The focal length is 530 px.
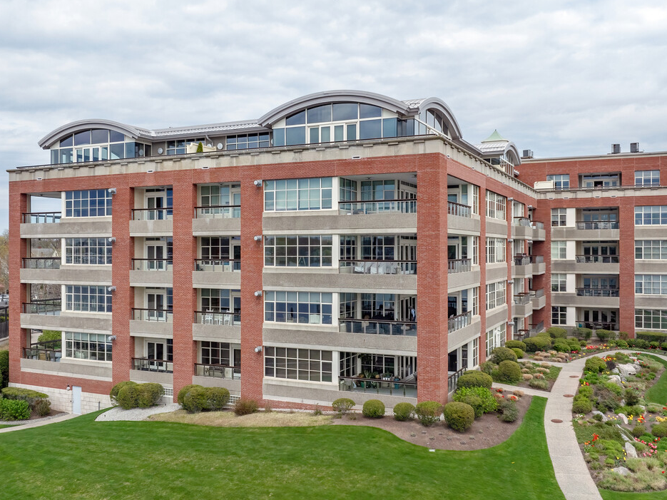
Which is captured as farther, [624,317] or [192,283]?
[624,317]

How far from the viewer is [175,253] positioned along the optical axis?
3192cm

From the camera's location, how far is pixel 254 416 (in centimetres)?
2754

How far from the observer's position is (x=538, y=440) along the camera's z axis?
23.8m

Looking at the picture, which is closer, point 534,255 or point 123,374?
point 123,374

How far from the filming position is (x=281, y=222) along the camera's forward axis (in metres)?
29.0

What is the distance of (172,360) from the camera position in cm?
3335

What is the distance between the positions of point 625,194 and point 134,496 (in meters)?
45.7

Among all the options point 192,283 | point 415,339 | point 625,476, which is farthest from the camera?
point 192,283

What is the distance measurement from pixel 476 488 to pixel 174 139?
1161 inches

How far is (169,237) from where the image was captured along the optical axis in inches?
1323

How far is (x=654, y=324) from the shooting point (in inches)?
1840

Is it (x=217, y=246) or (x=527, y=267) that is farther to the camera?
(x=527, y=267)

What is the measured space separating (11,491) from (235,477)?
8.47 meters

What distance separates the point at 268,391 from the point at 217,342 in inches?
193

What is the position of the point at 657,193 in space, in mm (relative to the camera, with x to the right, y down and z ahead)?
(28625, -4985, 46189)

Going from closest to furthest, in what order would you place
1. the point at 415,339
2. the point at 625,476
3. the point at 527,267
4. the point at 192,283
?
the point at 625,476 < the point at 415,339 < the point at 192,283 < the point at 527,267

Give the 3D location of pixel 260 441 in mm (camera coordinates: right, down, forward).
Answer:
(-3260, 8492, 23706)

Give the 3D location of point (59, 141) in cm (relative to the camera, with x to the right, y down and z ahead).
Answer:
(-1986, -787, 3905)

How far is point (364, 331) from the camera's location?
27180mm

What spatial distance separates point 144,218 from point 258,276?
30.5 feet

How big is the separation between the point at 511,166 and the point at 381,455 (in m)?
32.0

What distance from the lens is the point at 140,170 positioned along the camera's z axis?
33064 mm
